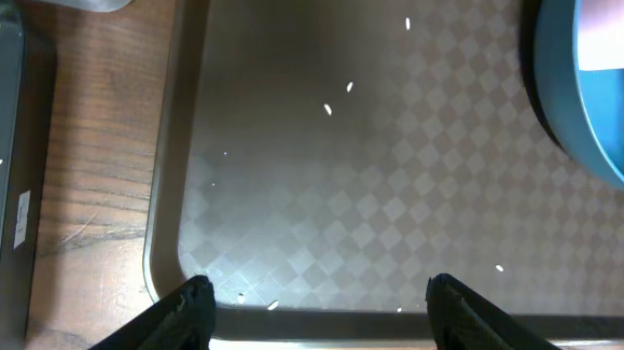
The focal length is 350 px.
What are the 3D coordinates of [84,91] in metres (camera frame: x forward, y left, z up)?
(0.169, 0.110, 0.041)

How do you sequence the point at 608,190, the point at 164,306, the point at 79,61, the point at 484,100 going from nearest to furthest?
the point at 164,306, the point at 79,61, the point at 484,100, the point at 608,190

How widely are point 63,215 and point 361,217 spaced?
0.509ft

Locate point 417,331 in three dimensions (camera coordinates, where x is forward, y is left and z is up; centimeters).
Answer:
(21.9, -6.7, -9.8)

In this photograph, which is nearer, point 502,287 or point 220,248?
point 220,248

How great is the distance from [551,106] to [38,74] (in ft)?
0.85

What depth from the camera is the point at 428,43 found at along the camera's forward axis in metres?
0.21

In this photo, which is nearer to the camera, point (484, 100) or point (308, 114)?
point (308, 114)

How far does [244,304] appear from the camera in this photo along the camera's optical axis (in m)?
0.20

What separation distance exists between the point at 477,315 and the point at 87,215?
179 millimetres

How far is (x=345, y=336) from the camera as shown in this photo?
206 millimetres

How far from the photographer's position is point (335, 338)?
0.20 meters

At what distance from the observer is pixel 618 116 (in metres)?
0.24

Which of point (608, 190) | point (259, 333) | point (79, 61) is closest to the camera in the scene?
point (79, 61)

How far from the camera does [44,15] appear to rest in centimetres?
16.2

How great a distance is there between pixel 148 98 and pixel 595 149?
23.7cm

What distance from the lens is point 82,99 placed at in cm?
16.9

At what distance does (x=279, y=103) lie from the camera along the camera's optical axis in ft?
0.62

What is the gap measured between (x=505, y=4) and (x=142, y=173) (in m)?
0.24

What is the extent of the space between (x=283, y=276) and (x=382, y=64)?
0.439 feet

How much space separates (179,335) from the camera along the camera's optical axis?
8.1cm

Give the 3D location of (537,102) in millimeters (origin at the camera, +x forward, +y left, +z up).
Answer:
(228, -151, 48)

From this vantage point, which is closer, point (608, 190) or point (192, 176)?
point (192, 176)
